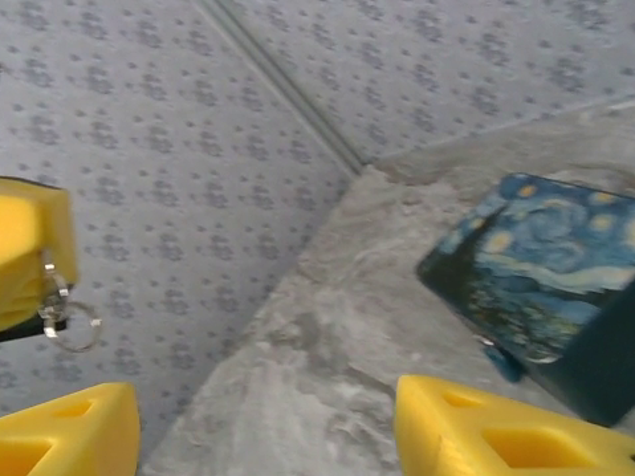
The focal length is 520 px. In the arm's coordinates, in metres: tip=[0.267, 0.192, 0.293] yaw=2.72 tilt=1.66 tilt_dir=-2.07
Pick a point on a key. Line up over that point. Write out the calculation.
Key: pixel (49, 293)
Spot straight below the gripper: below the image
Offset right in the image ≈ -0.066 m
Offset up in the image ≈ 0.079 m
Image right, in the arm's axes = (cos(yaw), sin(yaw)) = (cos(2.72), sin(2.72)) = (-0.912, 0.409)
Image up, in the arm's axes = (-sin(yaw), cos(yaw)) = (-0.409, -0.912)
Move = offset right × image right + offset up × image up = -0.066 × (-0.912, 0.409) + 0.079 × (-0.409, -0.912) = (0.028, -0.099) m
Goal = tip + move = (0.267, 0.192) + (0.028, -0.099) = (0.295, 0.093) m
Distance to move = √(0.028² + (-0.099)²) = 0.103 m
Lined up before the move (within 0.02 m)? 0.103 ≥ 0.02, so no
